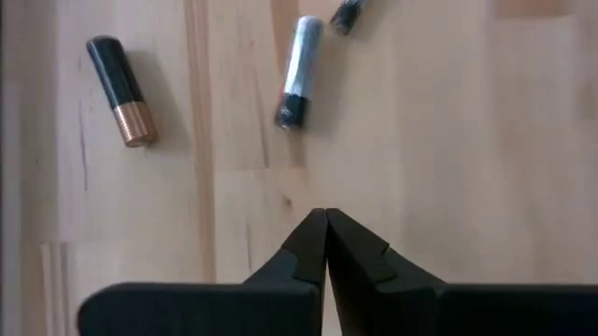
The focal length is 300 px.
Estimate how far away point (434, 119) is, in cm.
14.2
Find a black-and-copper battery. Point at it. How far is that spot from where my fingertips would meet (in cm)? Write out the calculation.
Where the fingertips would meet: at (329, 223), depth ≈ 11.0 cm
Black-and-copper battery: at (105, 47), depth ≈ 12.6 cm
Ahead = object depth − fingertip depth = 12.6 − 11.0 = 1.6 cm
Right of the fingertips ≈ -9.3 cm
Down from the fingertips ≈ -7.1 cm
Distance = √(ahead² + right² + down²) = √(1.6² + (-9.3)² + (-7.1)²) = 11.8 cm
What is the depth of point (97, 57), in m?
0.126
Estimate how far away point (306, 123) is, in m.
0.140
